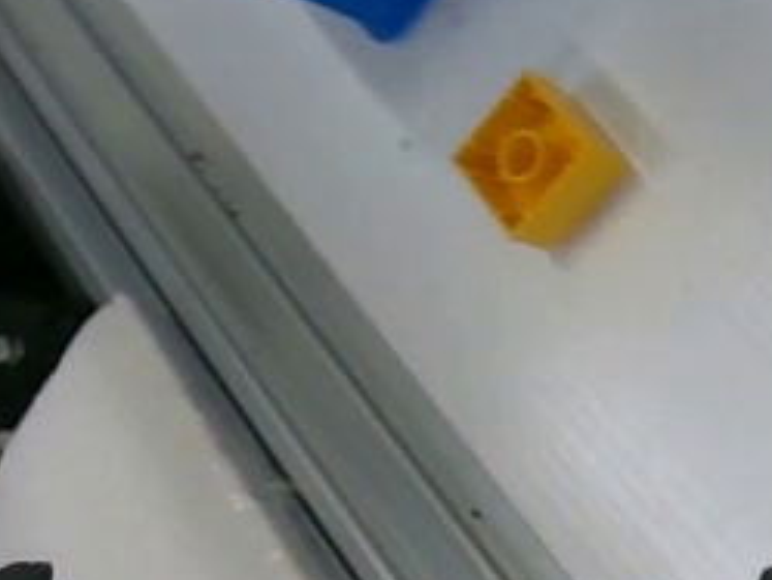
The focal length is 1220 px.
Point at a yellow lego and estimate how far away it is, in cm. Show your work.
Pixel: (541, 162)
Endpoints: (491, 118), (590, 217)
Apparent span = sqrt((590 - 491)^2 + (217 - 118)^2) = 140 px
Real span: about 3.7 cm
Depth = focal length * real span / apparent span = 1220 * 3.7 / 140 = 32.2 cm
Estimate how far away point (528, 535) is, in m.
0.340
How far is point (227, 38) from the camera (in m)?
0.411
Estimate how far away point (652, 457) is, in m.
0.311
